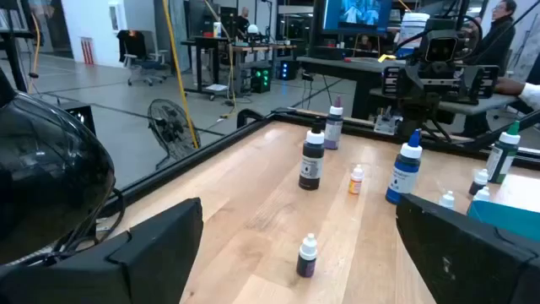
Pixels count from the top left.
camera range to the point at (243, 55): 394.0 cm
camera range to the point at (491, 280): 6.4 cm
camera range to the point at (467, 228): 7.3 cm
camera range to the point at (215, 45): 368.9 cm
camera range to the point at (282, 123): 77.0 cm
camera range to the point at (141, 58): 419.9 cm
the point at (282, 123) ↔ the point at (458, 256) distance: 70.7 cm
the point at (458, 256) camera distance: 7.4 cm
